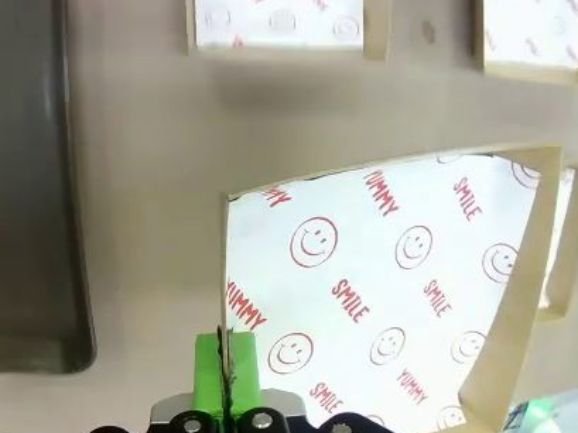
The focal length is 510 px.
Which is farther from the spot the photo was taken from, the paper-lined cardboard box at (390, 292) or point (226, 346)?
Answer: The paper-lined cardboard box at (390, 292), by depth.
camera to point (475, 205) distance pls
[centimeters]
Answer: It's roughly 17.3 cm from the lens.
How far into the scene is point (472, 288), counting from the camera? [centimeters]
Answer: Somewhere near 18.3 cm.
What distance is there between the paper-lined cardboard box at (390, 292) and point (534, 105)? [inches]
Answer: About 11.8 in.
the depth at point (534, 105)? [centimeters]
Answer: Approximately 39.1 cm.
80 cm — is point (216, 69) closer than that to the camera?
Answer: yes
